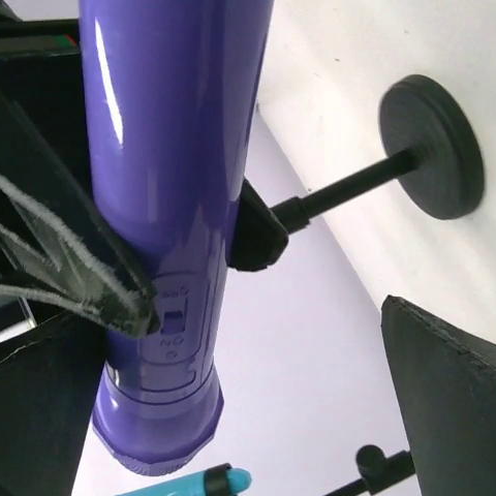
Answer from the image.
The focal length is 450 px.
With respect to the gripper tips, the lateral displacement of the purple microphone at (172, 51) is 1.2 cm left.
